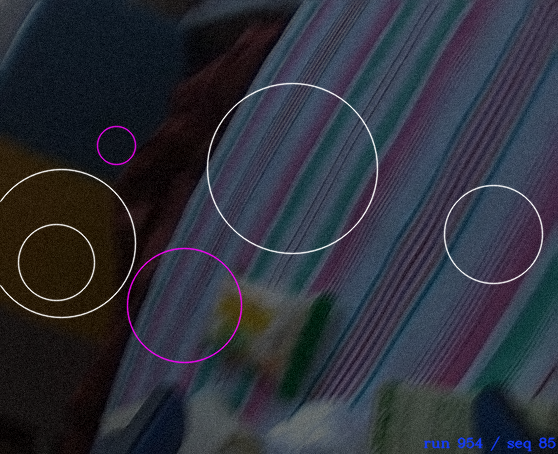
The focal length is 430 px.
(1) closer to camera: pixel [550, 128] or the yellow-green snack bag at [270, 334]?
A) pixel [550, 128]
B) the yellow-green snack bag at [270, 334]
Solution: A
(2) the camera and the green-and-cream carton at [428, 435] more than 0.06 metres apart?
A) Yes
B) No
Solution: A
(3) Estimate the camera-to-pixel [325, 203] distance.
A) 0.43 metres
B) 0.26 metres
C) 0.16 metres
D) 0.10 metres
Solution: B
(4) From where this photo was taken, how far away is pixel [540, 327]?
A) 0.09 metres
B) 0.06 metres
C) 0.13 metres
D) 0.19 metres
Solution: C
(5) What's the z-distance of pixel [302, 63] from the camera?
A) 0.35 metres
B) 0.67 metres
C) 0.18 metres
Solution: A
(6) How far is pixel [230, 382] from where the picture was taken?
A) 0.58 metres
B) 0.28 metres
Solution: B
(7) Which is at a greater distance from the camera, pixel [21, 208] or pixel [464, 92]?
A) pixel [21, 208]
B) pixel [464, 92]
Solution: A
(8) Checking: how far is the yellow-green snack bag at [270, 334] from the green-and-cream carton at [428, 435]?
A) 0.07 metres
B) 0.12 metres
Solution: B
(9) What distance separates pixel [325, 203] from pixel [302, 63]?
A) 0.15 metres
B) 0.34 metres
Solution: A
